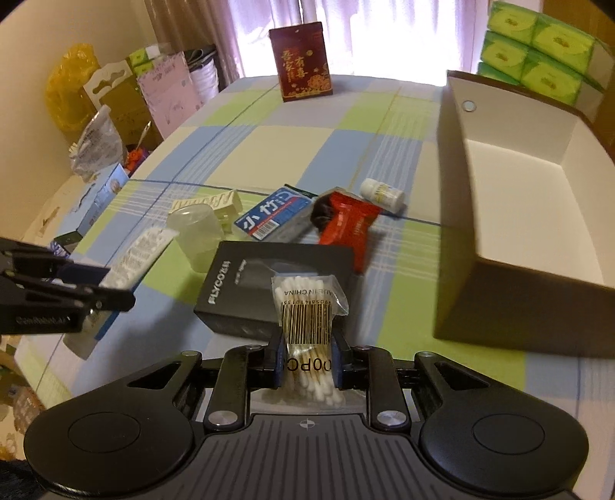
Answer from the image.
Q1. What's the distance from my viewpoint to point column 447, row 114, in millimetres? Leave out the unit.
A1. 283

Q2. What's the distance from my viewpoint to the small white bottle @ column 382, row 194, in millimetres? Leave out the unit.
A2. 303

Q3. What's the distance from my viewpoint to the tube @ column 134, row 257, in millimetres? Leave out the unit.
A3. 231

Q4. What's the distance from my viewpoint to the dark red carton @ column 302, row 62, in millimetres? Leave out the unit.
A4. 443

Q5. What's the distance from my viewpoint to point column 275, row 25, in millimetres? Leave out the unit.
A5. 1102

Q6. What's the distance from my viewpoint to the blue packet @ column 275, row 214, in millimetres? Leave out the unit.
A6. 303

